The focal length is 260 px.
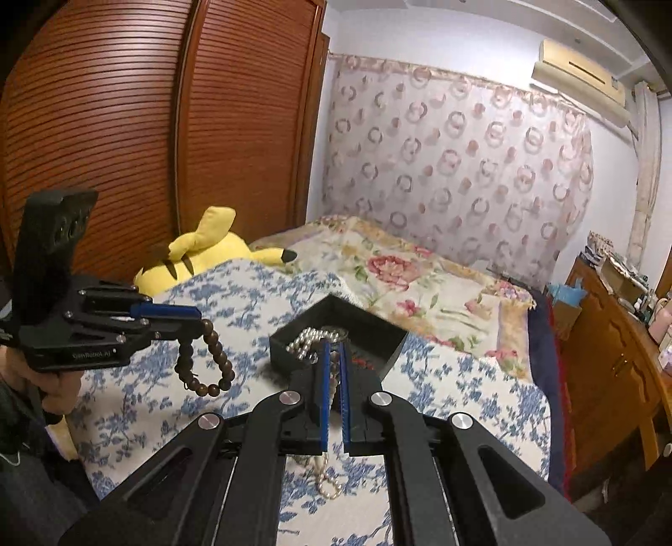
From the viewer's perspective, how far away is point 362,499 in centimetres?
18.8

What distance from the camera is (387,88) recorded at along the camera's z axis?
1.66 meters

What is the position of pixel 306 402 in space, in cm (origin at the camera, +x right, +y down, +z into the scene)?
(-0.9, 4.0, 8.1)

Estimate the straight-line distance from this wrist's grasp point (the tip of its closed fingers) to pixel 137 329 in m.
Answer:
0.13

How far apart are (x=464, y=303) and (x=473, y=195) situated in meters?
1.16

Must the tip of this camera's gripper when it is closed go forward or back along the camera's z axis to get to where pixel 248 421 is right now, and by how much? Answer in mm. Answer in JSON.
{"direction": "back", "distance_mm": 62}

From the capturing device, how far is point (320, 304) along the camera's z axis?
364mm

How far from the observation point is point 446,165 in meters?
1.74

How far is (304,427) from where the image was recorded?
7.1 centimetres

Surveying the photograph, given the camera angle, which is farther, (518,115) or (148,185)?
(518,115)

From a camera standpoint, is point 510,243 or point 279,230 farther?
point 510,243

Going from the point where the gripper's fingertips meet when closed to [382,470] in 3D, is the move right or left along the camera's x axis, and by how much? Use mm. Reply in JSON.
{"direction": "right", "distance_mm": 49}

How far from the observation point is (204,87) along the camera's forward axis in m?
0.65

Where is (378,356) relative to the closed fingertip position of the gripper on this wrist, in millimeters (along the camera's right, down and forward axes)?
(61, 68, 228)

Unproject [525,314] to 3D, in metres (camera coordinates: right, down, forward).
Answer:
(0.913, 0.149, 0.989)

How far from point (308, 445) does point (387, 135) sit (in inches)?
88.03

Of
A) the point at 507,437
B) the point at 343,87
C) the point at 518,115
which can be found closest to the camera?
the point at 507,437

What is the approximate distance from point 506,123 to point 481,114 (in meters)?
0.21

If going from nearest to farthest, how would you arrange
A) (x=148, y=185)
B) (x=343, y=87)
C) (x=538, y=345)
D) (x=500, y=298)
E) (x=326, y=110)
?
1. (x=148, y=185)
2. (x=538, y=345)
3. (x=500, y=298)
4. (x=343, y=87)
5. (x=326, y=110)

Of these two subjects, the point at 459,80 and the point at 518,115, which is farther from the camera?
the point at 459,80

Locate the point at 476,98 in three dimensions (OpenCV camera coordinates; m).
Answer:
(1.084, -1.407, 1.370)

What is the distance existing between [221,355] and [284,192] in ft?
4.21

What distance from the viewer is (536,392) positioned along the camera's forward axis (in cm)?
30.2

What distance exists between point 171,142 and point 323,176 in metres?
1.76

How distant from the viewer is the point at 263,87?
0.88 metres

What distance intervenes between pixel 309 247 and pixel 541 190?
1.78 m

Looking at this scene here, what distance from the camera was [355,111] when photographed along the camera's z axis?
1.88 m
